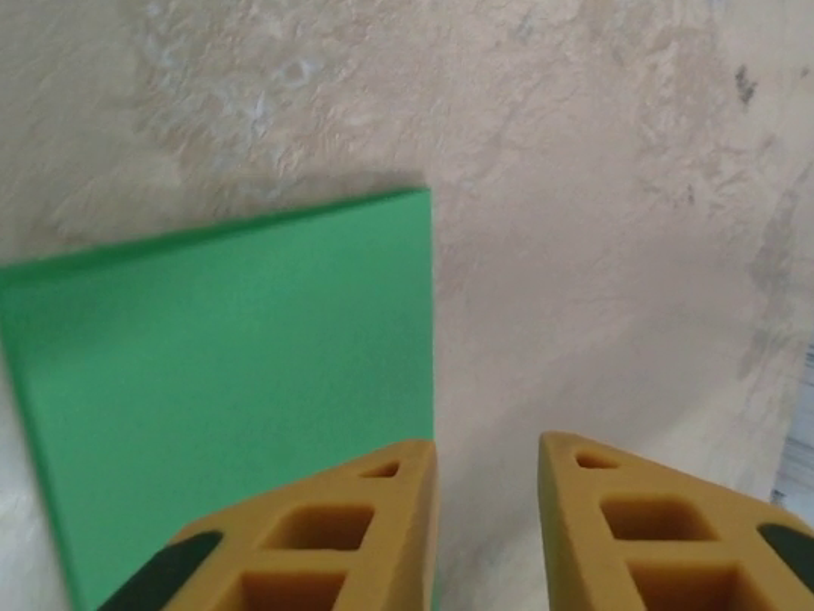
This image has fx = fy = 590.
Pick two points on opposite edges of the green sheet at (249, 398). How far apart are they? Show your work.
True size ≈ 10.0 cm
Endpoints: (30, 442), (432, 362)
Size in the image = sqrt((432 - 30)^2 + (442 - 362)^2) = 410 px
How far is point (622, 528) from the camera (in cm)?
7.3
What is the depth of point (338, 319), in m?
0.151
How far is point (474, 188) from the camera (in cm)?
18.0
